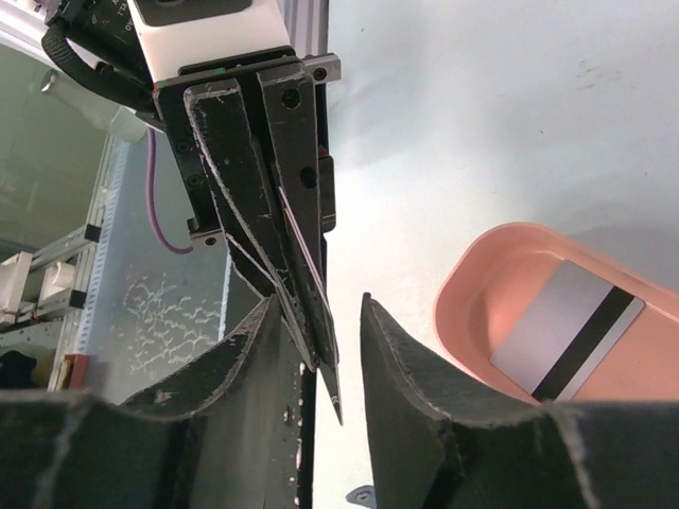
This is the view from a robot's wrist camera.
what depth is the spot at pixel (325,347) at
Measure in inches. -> about 7.7in
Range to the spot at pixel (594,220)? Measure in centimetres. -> about 30.8cm
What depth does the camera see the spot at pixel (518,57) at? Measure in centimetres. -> about 38.2cm
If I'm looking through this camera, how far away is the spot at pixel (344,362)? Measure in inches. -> about 15.7in
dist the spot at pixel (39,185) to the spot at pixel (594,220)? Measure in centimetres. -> about 188.9cm
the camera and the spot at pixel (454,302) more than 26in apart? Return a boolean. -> false
